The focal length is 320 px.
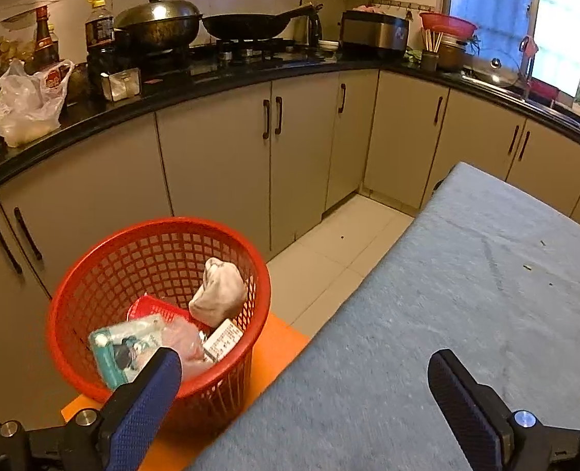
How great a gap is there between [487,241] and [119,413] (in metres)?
0.382

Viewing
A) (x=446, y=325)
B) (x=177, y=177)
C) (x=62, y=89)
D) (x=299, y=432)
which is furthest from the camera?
(x=177, y=177)

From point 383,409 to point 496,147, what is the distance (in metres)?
1.389

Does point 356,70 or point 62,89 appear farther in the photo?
point 356,70

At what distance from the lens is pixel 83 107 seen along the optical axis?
577 millimetres

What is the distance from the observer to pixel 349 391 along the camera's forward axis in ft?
0.612

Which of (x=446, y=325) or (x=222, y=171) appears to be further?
(x=222, y=171)

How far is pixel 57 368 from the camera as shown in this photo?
17.9cm

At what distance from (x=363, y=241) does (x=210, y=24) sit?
44.98 inches

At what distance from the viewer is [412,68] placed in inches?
48.61

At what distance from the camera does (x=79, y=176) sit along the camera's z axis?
0.544 m

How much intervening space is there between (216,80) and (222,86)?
2.6cm

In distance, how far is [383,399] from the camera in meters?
0.182

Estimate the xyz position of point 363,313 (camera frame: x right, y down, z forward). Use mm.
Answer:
(58, 61, 239)

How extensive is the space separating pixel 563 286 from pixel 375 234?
1239 millimetres

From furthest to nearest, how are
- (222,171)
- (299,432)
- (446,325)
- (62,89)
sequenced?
(222,171)
(62,89)
(446,325)
(299,432)

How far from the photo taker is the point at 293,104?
3.281 feet

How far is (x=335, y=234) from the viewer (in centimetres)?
149.2

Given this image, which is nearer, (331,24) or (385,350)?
(385,350)

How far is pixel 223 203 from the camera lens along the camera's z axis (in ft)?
3.122

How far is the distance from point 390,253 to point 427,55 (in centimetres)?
135.7

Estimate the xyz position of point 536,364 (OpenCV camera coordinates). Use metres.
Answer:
(0.213, 0.107, 0.194)

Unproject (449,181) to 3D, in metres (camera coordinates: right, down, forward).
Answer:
(0.241, -0.086, 0.433)
